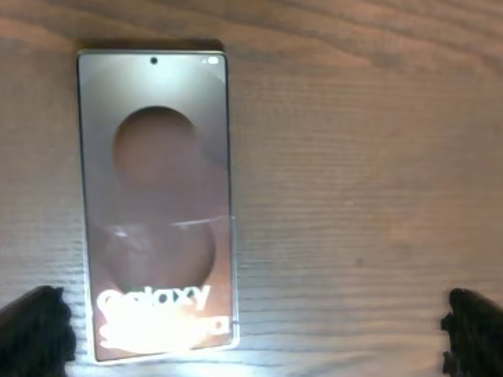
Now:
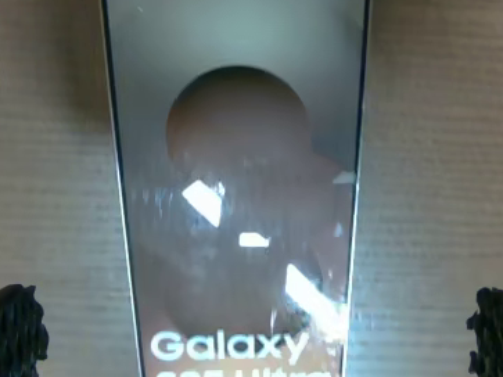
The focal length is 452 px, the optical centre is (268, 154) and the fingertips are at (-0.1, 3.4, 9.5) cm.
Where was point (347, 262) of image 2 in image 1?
[231, 234]
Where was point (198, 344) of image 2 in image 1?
[132, 298]
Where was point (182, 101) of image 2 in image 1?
[122, 129]
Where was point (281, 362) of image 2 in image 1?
[192, 308]
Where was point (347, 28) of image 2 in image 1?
[216, 84]
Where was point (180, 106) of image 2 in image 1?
[121, 131]
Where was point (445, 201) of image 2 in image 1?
[289, 191]
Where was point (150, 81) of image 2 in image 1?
[103, 117]
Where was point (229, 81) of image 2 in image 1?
[150, 115]
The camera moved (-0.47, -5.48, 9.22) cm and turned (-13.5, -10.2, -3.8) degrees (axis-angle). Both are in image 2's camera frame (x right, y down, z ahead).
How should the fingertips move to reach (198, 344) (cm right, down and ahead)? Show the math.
Match in image 1: (132, 298)
Lens distortion: small
Corrected for the turn = (132, 298) rotated by (13.5, 10.2, 3.8) degrees = (215, 178)
Disparity in y = 178 − 344 = -166 px
Pixels from centre = 178 − 154 = 24 px
Depth = (focal length × move down − pixels from centre × move ahead) ÷ disparity = (452 × (-5.48) − 24 × 9.22) ÷ (-166) = (-2476.96 − 221.28) ÷ (-166) = -2698.24 ÷ (-166) = 16.3 cm
Right of the camera = (x − centre x) × depth ÷ focal length = (198 − 268) × 16.3 ÷ 452 = -2.5 cm
Down from the camera = (y − centre y) × depth ÷ focal length = (344 − 154) × 16.3 ÷ 452 = 6.9 cm
Offset = (right, down, depth) − fingertips = (-2.5, 6.9, 16.3) − (-0.1, 3.4, 9.5) = (-2.4, 3.5, 6.8) cm
Between the fingers? no
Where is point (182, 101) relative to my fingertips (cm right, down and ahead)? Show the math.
Match in image 1: (122, 129)
Lens distortion: small
Corrected for the turn = (122, 129) rotated by (13.5, 10.2, 3.8) degrees = (208, 15)
Disparity in y = 15 − 101 = -86 px
Pixels from centre = 15 − 154 = -139 px
Depth = (focal length × move down − pixels from centre × move ahead) ÷ disparity = (452 × (-5.48) − (-139) × 9.22) ÷ (-86) = (-2476.96 − (-1281.58)) ÷ (-86) = -1195.38 ÷ (-86) = 13.9 cm
Right of the camera = (x − centre x) × depth ÷ focal length = (182 − 268) × 13.9 ÷ 452 = -2.6 cm
Down from the camera = (y − centre y) × depth ÷ focal length = (101 − 154) × 13.9 ÷ 452 = -1.6 cm
Offset = (right, down, depth) − fingertips = (-2.6, -1.6, 13.9) − (-0.1, 3.4, 9.5) = (-2.5, -5.0, 4.4) cm
Between the fingers? no
